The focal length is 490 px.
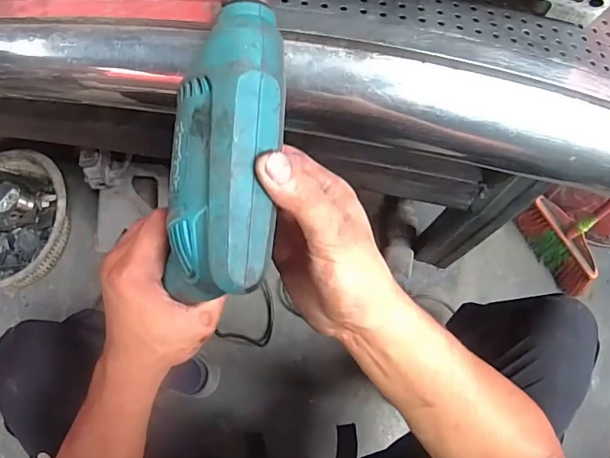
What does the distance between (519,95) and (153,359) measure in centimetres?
33.5

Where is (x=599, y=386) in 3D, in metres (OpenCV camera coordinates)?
(0.648, 0.332, 0.879)

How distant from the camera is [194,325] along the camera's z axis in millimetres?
307

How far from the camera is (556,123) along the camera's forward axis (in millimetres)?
362

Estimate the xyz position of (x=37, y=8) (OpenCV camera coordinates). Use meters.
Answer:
(-0.231, -0.199, 0.359)

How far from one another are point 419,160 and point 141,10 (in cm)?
37.4

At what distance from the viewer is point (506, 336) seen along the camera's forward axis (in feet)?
1.681

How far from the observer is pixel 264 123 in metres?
0.257

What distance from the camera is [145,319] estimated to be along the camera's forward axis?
0.295m

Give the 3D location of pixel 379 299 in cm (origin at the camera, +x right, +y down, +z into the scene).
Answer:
(4.5, 4.1, 28.9)

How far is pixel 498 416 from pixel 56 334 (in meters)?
0.412

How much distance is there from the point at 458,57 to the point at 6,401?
20.10 inches

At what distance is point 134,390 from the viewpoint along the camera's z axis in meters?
0.314

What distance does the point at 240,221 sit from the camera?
24.7cm

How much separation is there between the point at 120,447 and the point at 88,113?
1.517ft

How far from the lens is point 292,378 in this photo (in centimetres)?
90.9

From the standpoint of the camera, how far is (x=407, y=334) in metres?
0.303

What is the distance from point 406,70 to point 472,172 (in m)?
0.283
